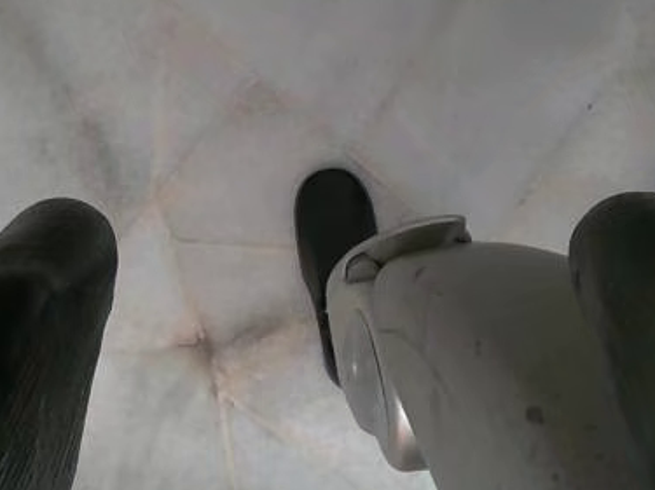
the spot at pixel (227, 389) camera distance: 61.6 cm
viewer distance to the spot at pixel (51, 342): 7.2 cm
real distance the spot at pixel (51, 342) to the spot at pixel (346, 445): 57.7 cm
